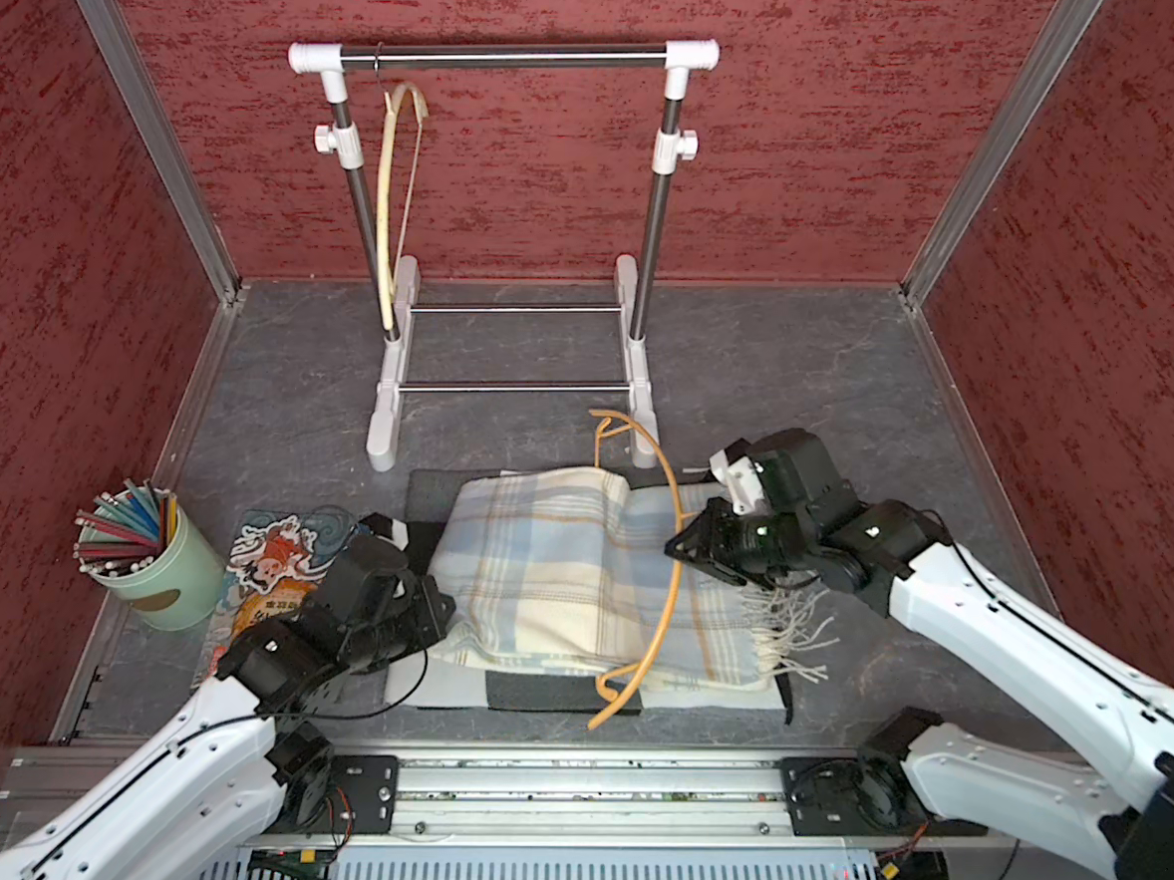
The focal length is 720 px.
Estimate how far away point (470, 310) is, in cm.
118.4
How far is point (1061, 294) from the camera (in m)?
0.936
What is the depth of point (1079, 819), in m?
0.486
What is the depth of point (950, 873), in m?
0.722
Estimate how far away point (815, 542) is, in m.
0.608
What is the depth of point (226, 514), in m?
0.961
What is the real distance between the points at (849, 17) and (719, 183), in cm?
28.7
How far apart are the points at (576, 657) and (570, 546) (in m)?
0.137
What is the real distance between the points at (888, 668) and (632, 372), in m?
0.491
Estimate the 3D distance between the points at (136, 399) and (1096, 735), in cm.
108.6
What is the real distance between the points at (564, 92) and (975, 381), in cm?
76.8
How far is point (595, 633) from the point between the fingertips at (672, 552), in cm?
12.1
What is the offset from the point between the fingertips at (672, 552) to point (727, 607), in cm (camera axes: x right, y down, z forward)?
7.6, 8.2, 5.9
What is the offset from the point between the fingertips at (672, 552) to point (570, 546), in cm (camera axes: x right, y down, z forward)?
-10.9, 1.3, 7.3
